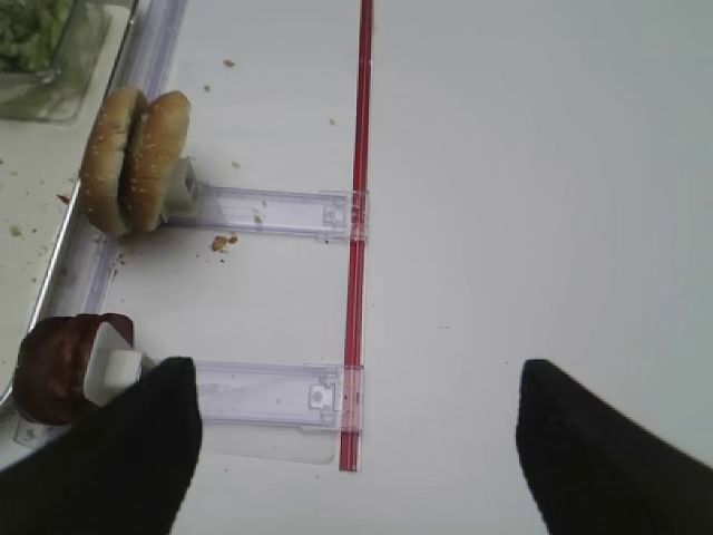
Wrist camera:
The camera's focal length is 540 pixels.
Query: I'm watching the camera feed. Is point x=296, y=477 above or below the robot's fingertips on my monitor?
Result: Point x=296, y=477 appears below the robot's fingertips in the picture.
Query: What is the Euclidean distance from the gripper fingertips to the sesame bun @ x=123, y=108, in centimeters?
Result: Estimated at 25.6 cm.
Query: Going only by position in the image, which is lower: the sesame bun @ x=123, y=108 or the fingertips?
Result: The fingertips are lower in the image.
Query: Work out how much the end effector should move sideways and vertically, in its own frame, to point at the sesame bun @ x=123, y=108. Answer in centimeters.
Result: The gripper should go 13.1 cm left and 3.5 cm up.
